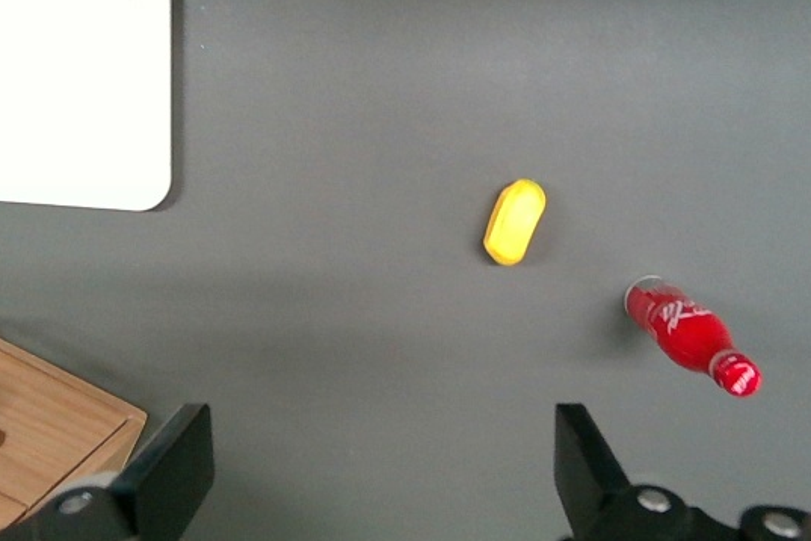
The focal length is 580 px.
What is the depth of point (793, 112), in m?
0.55
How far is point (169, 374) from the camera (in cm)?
60.5
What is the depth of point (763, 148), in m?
0.56
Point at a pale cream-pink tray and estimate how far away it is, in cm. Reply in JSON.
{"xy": [29, 64], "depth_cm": 55.6}
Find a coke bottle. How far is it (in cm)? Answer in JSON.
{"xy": [690, 339], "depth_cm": 45.2}
